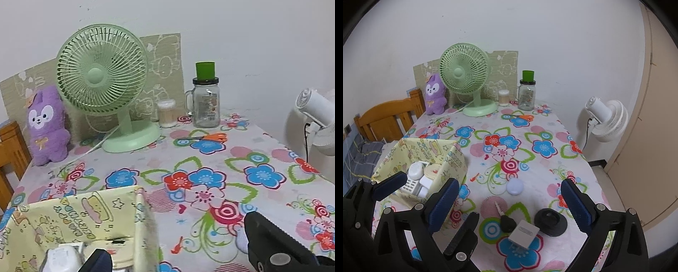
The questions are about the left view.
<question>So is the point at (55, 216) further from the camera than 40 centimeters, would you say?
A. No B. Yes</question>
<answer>A</answer>
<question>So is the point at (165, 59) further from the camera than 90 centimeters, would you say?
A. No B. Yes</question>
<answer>A</answer>
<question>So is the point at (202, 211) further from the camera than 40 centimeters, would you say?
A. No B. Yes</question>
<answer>A</answer>
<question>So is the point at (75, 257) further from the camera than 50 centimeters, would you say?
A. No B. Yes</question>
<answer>A</answer>
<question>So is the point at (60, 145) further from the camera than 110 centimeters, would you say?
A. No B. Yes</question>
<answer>A</answer>
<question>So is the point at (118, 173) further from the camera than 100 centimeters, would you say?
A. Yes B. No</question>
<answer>B</answer>
